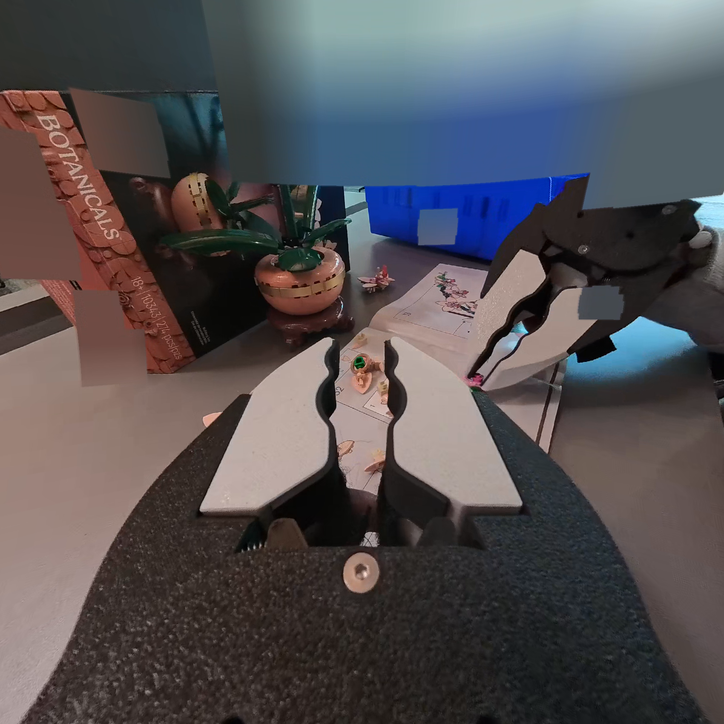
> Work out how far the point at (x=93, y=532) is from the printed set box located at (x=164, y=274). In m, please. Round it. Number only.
0.18
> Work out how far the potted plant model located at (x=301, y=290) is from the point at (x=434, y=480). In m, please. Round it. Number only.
0.21
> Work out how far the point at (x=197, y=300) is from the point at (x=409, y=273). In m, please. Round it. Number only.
0.26
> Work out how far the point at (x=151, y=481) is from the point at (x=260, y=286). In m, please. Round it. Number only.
0.17
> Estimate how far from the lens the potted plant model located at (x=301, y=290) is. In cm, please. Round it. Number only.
25
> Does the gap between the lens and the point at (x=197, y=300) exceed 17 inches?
no
